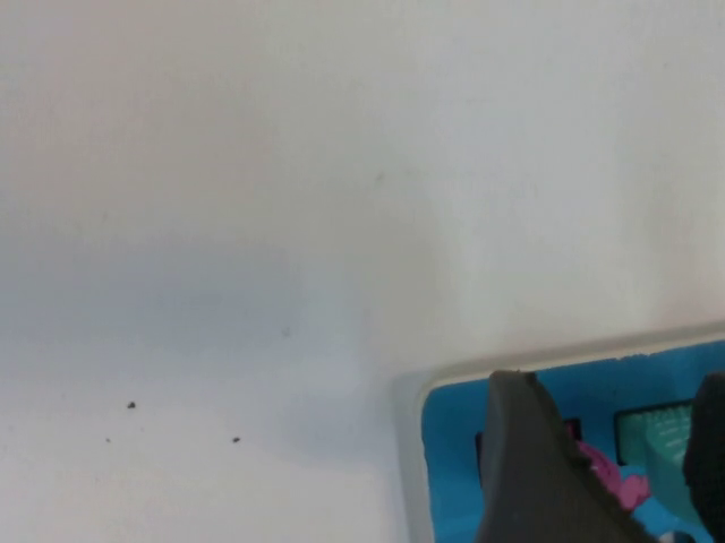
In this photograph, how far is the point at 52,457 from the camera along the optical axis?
160 mm

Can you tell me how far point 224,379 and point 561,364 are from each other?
0.077 m

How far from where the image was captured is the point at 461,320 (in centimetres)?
15.8

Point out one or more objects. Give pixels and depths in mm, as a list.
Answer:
- teal peg [663, 434]: 149 mm

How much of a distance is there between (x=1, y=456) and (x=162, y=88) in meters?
0.092

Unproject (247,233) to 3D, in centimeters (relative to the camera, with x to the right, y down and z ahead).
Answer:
(-2.6, -1.0, 15.4)

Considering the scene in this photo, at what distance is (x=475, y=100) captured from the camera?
0.153 m

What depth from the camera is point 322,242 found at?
0.155 meters

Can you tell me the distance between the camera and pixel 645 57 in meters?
0.153

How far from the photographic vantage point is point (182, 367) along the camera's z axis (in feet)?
0.518

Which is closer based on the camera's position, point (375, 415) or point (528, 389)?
point (528, 389)

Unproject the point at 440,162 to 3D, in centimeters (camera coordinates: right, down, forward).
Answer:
(1.7, -2.6, 15.4)

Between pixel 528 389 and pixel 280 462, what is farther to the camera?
pixel 280 462

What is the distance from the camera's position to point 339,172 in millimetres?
154

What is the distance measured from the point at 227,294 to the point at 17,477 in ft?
0.214

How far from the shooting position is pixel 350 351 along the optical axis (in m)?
0.159

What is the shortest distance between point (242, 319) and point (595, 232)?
0.082 m
